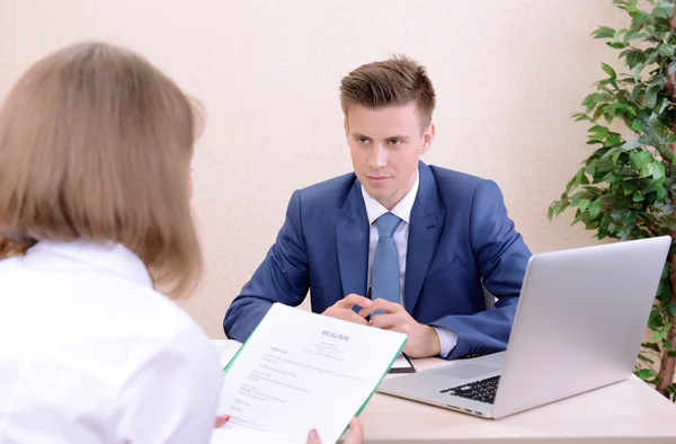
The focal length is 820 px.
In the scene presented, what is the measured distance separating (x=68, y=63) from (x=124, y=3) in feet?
8.50

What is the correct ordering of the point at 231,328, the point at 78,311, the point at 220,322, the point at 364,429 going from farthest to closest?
the point at 220,322 → the point at 231,328 → the point at 364,429 → the point at 78,311

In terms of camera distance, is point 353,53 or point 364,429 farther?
point 353,53

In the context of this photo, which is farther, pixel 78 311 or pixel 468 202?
pixel 468 202

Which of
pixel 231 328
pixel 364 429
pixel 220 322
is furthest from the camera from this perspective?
pixel 220 322

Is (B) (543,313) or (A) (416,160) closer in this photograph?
(B) (543,313)

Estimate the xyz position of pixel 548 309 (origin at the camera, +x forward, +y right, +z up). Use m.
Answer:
(1.39, 0.36, -0.15)

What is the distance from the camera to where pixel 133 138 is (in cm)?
96

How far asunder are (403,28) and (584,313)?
7.09ft

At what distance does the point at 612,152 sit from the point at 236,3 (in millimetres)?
1607

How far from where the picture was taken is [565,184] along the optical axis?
346 cm

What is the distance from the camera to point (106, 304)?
0.89 m

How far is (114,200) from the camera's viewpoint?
944 mm

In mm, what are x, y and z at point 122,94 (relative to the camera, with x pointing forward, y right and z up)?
(961, -253, 150)

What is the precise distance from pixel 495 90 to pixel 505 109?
3.6 inches

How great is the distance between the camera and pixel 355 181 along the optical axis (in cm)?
228

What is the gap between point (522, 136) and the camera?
344 centimetres

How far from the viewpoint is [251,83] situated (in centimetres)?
341

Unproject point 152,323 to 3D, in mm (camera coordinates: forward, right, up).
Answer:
(873, -197, -108)

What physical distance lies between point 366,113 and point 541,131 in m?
1.47

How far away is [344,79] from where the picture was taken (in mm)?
2268

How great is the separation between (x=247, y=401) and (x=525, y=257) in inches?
39.1

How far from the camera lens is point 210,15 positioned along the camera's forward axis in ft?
11.1
